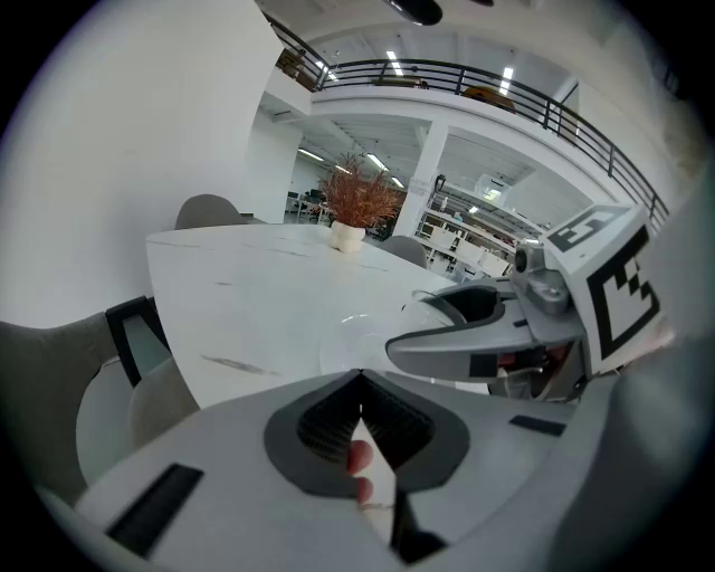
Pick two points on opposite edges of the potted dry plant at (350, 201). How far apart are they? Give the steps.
True size ≈ 18.0 cm
Edge pixels: (327, 177), (372, 225)
Apparent size = √((372 - 327)² + (225 - 177)²) = 66 px
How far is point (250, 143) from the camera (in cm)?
259.7
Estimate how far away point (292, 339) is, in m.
0.17
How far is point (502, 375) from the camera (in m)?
0.07
